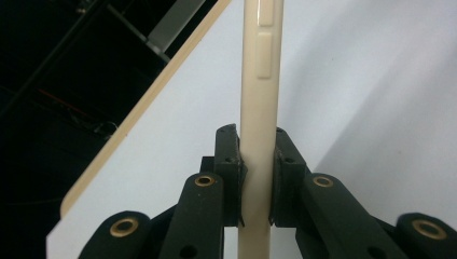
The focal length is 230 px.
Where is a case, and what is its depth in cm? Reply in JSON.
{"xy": [261, 81], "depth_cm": 8.0}
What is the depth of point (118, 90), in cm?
130.9
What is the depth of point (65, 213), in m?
0.397
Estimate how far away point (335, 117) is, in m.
0.194
